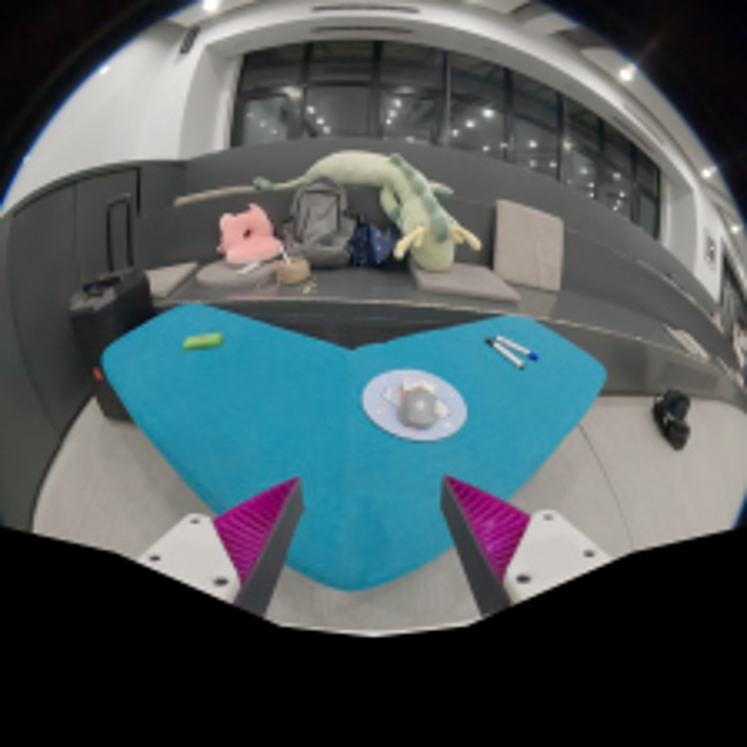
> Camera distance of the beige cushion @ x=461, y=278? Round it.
48 inches.
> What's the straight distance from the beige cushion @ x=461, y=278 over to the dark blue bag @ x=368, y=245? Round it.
18 inches.
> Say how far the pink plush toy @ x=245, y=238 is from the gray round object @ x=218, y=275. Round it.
12 inches.
